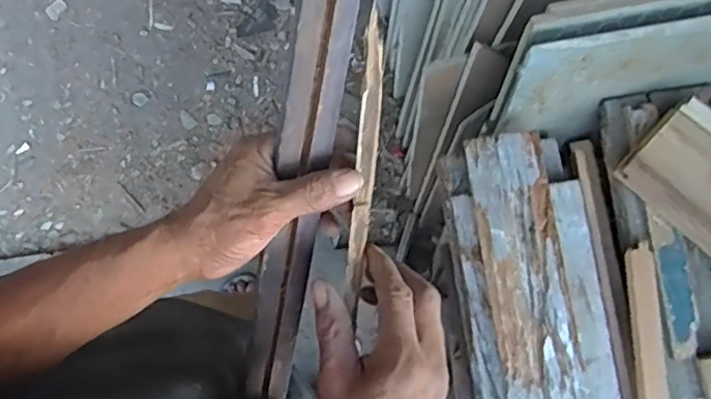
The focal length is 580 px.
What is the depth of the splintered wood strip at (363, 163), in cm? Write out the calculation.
Edge pixels: (378, 11), (352, 317)
Actual size ≈ 20.8 cm
Size in the image = √((378 − 352)² + (317 − 11)²) = 307 px
Distance from the camera = focal length × actual size ÷ size in the image = 580 × 20.8 ÷ 307 = 39.3 cm
